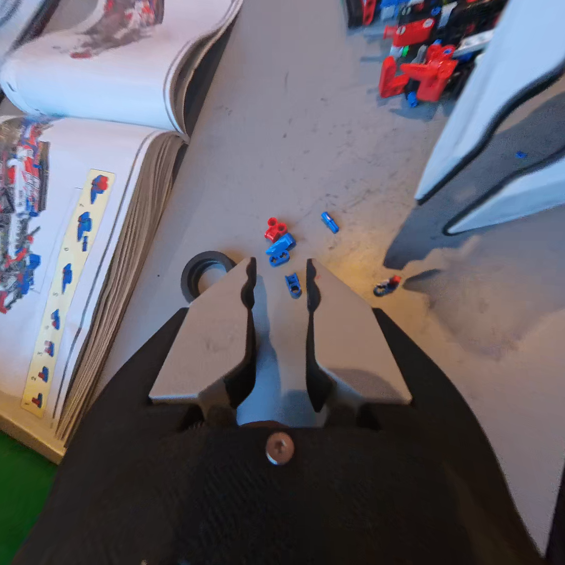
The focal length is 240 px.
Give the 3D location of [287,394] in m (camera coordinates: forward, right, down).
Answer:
(0.153, 0.004, 0.072)

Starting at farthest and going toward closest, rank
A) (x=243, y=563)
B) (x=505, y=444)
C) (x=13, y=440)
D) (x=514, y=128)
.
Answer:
1. (x=13, y=440)
2. (x=514, y=128)
3. (x=505, y=444)
4. (x=243, y=563)

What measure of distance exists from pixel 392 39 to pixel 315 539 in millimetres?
291

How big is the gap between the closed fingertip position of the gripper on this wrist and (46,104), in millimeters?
279

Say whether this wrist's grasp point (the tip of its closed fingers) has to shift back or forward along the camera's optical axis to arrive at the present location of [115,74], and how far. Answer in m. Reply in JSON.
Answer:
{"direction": "forward", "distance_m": 0.043}

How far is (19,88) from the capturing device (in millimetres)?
221

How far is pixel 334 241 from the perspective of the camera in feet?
0.546

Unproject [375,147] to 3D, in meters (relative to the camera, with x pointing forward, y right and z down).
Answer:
(0.174, 0.069, -0.099)

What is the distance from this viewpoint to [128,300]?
0.631 feet

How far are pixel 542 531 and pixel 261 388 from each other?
155 millimetres

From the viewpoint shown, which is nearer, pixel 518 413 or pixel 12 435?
pixel 518 413

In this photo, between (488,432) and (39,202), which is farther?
(39,202)

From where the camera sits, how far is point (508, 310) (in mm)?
136

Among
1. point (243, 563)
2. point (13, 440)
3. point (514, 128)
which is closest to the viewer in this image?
point (243, 563)

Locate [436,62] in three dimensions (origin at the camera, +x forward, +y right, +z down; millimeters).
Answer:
(150, 97, -139)

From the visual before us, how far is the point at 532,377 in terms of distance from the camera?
0.128m

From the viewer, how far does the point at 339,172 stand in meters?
0.176

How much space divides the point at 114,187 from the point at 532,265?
0.280 meters

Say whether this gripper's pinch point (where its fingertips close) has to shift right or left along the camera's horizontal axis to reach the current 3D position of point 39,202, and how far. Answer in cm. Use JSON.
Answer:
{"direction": "left", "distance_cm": 19.7}

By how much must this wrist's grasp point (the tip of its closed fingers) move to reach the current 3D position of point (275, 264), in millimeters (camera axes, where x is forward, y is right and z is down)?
(17, -5, 2)

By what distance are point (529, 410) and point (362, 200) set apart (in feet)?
0.497

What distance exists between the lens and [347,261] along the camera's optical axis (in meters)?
0.162

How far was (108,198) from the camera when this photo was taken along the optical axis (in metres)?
0.176

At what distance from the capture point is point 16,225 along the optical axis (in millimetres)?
198

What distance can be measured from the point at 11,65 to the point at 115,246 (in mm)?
224

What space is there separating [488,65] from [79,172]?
25.0 cm
